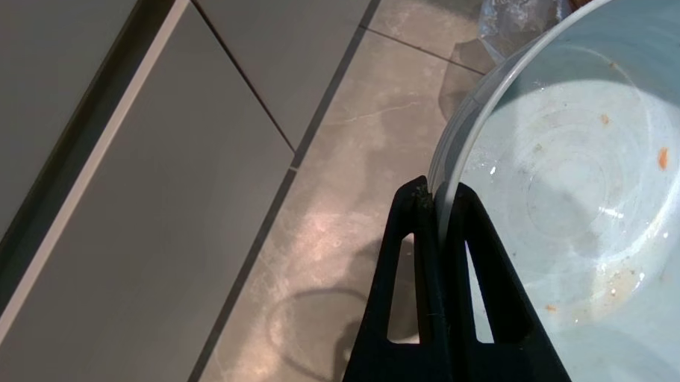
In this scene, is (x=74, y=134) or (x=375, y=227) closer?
(x=74, y=134)

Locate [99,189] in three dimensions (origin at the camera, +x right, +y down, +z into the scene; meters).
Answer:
(-0.138, 0.000, 0.295)

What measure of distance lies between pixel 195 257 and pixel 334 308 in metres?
0.26

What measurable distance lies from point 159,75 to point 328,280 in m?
0.42

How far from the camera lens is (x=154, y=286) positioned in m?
0.40

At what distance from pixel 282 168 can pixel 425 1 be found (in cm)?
36.4

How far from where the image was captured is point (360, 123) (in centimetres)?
70.8

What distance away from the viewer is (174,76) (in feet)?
1.05

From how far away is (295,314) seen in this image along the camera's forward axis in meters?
0.66

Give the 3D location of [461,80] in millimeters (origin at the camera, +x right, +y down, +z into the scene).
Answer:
(178, -162, 711)

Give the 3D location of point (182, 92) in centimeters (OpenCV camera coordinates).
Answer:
(-10.4, -6.5, 33.6)

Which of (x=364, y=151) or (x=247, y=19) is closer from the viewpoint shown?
(x=247, y=19)

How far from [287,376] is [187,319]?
0.700 feet

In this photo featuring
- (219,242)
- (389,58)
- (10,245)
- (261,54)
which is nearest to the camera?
(10,245)

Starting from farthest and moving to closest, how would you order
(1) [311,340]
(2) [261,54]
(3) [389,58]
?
(3) [389,58] > (1) [311,340] > (2) [261,54]

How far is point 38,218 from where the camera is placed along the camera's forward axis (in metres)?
0.27

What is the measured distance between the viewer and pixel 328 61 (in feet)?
1.93

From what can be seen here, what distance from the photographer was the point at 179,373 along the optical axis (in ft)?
1.71

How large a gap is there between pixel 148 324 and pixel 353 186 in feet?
1.13

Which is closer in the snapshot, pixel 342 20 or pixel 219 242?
pixel 219 242

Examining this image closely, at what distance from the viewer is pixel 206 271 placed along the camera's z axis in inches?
19.11

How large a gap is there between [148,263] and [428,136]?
437 mm

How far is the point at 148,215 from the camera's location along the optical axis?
35.3 cm
